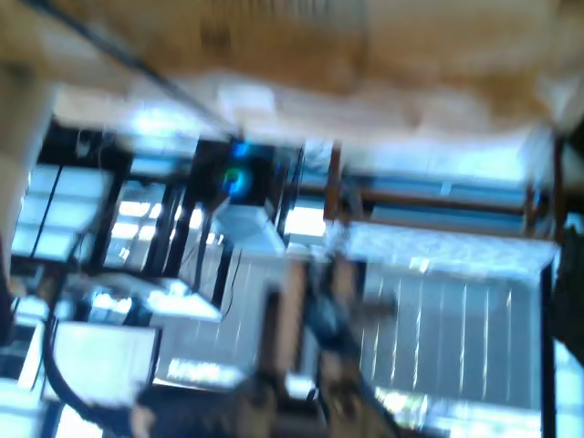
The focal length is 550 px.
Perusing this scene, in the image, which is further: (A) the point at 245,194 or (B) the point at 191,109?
(A) the point at 245,194

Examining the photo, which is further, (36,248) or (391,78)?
(36,248)

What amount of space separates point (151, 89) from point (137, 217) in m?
1.516

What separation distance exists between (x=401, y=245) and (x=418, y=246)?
6.8 centimetres

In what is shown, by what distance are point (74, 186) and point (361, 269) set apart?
51.20 inches

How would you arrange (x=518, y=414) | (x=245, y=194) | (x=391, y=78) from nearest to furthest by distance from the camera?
1. (x=391, y=78)
2. (x=245, y=194)
3. (x=518, y=414)

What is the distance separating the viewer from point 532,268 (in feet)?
7.522

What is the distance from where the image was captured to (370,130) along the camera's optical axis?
1.721 feet

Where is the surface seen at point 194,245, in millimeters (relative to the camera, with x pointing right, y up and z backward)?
(-331, -78, -1930)

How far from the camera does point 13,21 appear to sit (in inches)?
17.76

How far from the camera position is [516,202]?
238.8 centimetres

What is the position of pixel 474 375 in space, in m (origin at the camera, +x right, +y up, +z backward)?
(0.862, -0.716, -2.621)

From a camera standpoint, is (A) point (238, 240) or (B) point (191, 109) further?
(A) point (238, 240)

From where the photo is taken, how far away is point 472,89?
453 millimetres

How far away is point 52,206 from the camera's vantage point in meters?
2.151

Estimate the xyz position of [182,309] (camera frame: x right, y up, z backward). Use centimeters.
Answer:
(-41.8, -33.7, -215.3)

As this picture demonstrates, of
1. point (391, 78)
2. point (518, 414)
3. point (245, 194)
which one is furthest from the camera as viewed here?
point (518, 414)

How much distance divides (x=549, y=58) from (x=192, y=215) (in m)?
1.529

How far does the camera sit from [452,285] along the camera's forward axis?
277.3cm

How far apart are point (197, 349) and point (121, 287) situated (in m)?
1.135

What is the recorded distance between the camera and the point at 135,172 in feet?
6.660

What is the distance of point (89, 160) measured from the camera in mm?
2123

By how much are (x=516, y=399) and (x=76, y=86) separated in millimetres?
2512
